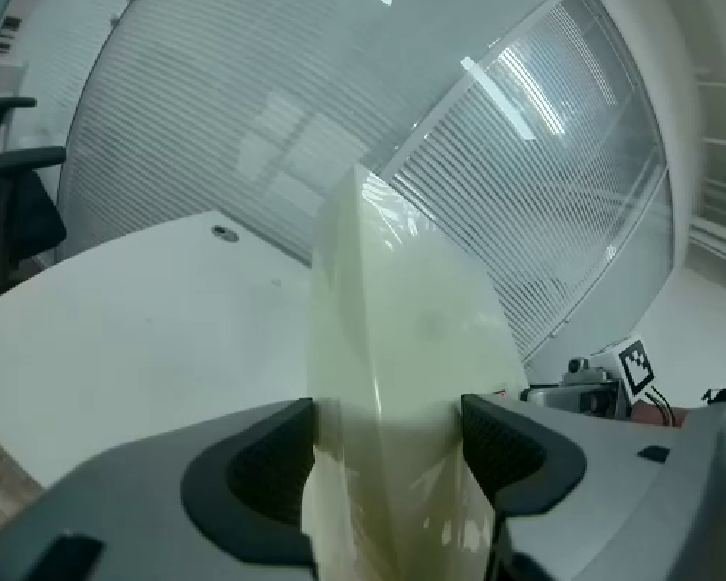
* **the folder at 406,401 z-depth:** 8 centimetres
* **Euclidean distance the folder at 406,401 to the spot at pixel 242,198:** 64 centimetres
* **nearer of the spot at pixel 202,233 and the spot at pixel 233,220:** the spot at pixel 202,233
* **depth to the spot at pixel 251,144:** 48 centimetres
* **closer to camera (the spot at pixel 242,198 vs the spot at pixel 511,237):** the spot at pixel 242,198
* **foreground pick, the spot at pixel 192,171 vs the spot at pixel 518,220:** the spot at pixel 192,171
